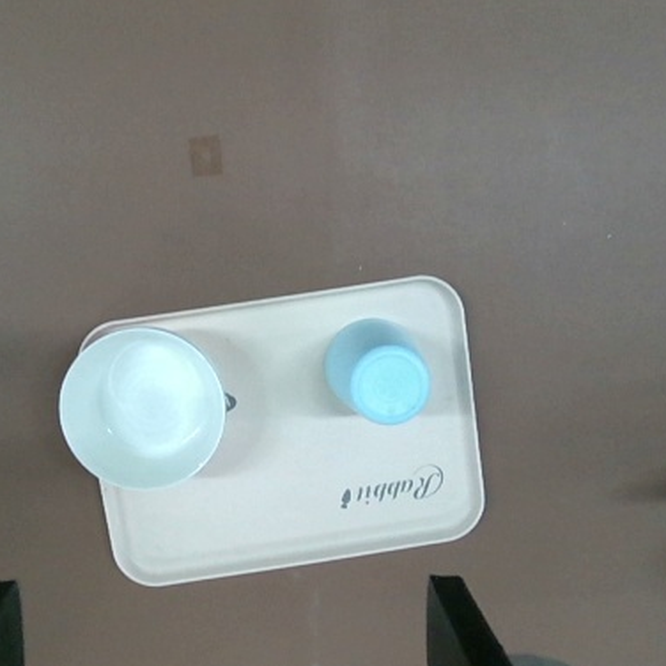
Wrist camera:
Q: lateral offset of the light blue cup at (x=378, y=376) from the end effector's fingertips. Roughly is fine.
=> 80 mm right
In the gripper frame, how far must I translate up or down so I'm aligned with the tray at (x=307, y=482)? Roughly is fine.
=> 95 mm down
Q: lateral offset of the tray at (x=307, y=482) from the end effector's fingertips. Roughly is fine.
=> 39 mm right
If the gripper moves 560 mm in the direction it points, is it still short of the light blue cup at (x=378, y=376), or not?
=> No
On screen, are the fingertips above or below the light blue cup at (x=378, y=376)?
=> Below
